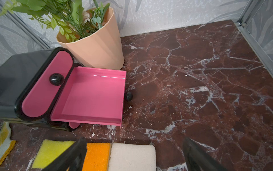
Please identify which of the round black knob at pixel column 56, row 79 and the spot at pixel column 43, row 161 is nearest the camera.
round black knob at pixel column 56, row 79
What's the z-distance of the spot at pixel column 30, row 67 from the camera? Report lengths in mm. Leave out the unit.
239
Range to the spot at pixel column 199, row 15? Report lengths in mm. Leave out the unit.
455
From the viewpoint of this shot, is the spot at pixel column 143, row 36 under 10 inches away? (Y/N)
N.
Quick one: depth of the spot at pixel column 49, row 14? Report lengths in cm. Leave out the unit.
28.6
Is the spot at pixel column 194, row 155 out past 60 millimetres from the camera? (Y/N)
Y.
